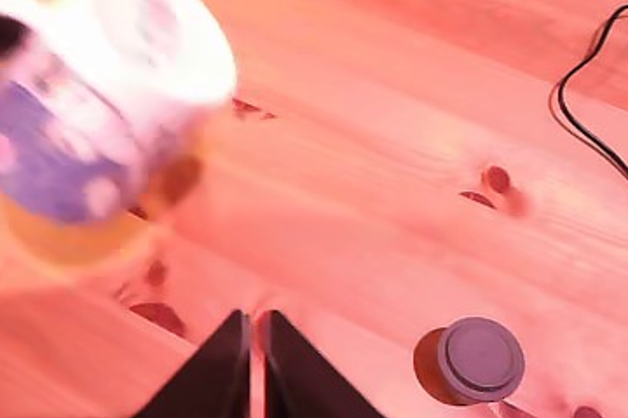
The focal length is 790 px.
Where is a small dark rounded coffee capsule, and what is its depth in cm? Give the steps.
Pixel: (482, 361)
Opposite edges: (438, 359), (524, 359)
Span in pixels = 524 - 438 = 86 px
Real span ≈ 3.5 cm
Depth = focal length × real span / span in pixels = 790 × 3.5 / 86 = 32.2 cm
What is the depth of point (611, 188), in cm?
42.1
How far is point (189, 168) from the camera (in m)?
0.440
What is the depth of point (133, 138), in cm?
29.8
